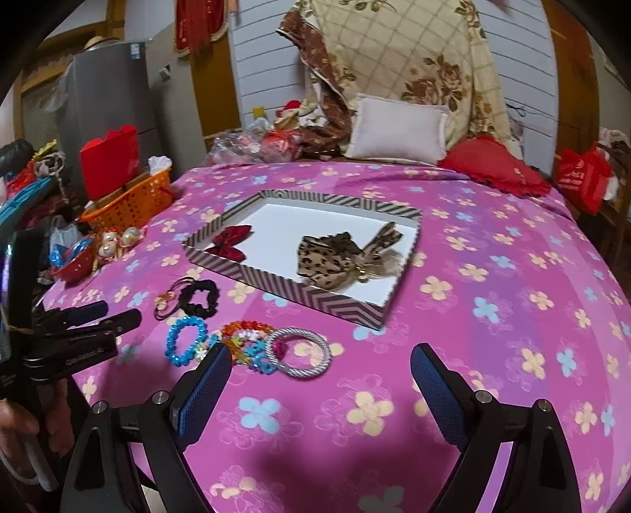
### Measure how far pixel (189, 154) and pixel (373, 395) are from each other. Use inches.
Around 74.6 inches

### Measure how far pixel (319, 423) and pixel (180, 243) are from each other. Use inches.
Around 17.0 inches

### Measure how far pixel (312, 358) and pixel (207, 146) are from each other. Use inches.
Around 65.5 inches

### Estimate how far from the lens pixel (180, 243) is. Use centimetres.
Around 43.8 centimetres

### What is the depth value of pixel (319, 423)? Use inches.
Around 6.9 inches

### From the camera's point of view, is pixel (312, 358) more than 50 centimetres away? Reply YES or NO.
NO

